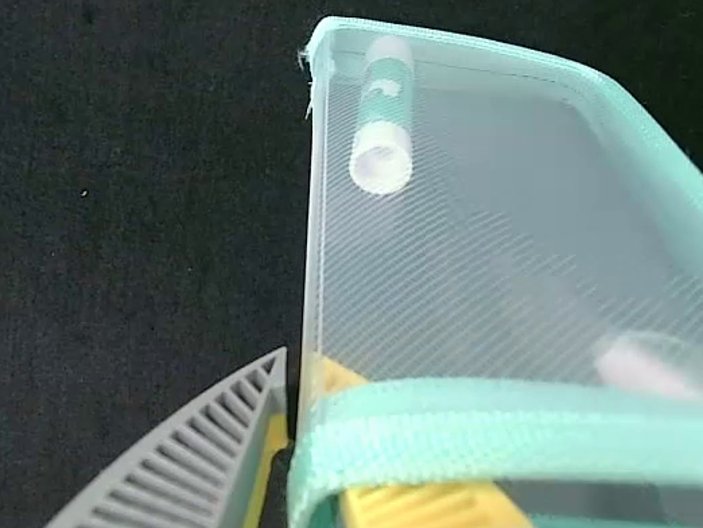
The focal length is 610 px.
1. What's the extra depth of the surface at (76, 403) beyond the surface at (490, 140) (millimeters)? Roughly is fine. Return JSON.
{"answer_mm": 40}
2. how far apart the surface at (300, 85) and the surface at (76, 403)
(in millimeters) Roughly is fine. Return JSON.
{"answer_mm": 181}
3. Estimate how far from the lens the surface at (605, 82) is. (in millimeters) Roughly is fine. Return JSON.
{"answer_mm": 264}
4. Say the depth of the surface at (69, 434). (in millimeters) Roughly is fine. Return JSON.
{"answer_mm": 284}
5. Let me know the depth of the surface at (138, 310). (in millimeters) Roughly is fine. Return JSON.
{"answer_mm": 281}
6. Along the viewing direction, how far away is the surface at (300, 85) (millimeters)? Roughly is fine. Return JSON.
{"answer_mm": 276}
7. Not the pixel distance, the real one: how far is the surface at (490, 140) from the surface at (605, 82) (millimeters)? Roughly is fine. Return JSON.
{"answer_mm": 64}
